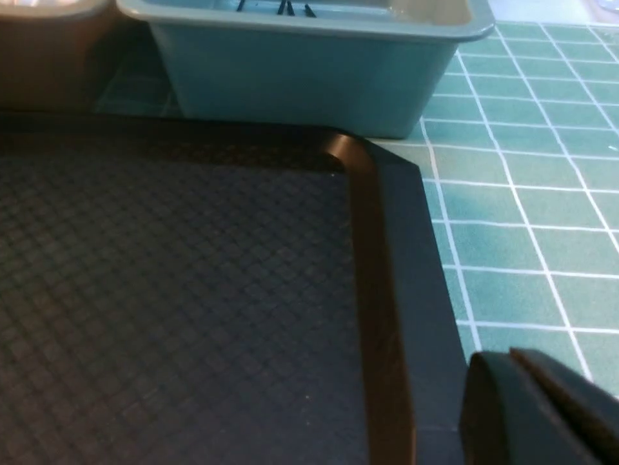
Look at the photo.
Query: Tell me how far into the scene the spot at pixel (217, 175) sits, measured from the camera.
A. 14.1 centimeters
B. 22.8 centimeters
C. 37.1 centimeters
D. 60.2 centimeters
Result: C.
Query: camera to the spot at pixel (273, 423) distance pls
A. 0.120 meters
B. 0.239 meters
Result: B.
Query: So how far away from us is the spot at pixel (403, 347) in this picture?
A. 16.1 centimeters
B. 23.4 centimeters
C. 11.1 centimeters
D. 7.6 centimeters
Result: B.
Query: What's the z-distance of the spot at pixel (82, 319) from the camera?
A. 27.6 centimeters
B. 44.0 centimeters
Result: A.
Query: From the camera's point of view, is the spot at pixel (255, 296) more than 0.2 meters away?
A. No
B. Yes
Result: B.
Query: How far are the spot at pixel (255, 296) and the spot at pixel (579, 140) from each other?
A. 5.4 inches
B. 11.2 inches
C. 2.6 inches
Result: B.
